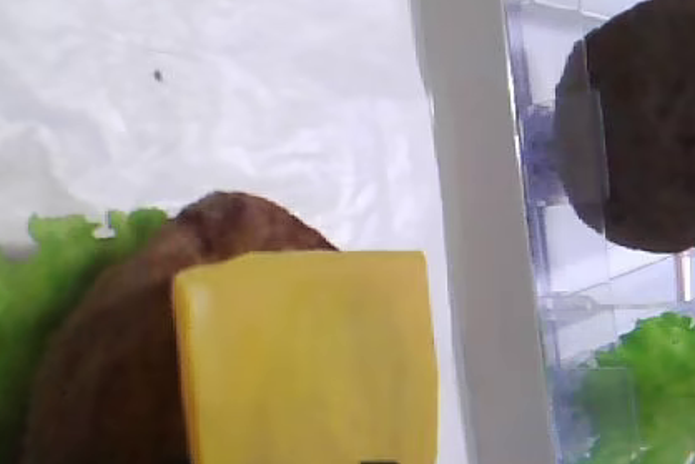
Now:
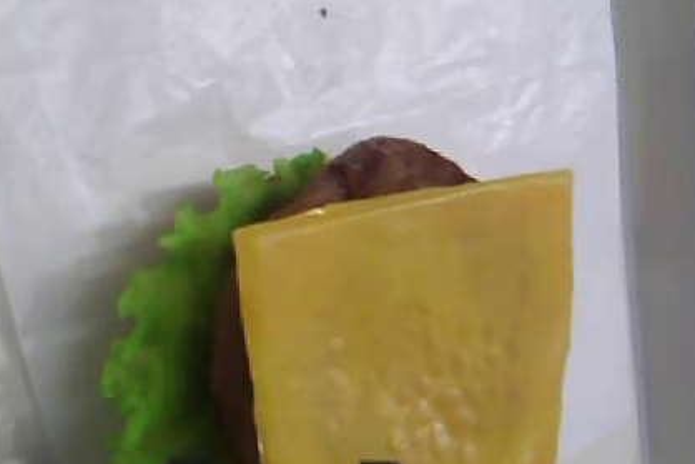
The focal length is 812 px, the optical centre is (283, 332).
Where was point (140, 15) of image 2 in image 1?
out of view
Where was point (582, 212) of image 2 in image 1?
hidden
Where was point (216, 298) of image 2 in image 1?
[28, 377]
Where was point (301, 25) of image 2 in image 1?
[134, 85]
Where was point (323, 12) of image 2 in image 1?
[157, 75]
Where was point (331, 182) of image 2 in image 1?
[185, 230]
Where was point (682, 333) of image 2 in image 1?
[518, 457]
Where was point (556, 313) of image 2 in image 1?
[426, 411]
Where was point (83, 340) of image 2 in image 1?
out of view
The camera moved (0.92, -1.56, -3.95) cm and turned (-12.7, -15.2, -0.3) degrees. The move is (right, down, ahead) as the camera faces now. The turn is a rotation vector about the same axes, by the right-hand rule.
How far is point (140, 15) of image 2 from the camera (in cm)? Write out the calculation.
In image 1: out of view, so can't triangulate
Depth ≈ 18.2 cm
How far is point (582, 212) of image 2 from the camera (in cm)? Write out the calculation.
In image 1: hidden, so can't triangulate
Depth ≈ 26.5 cm
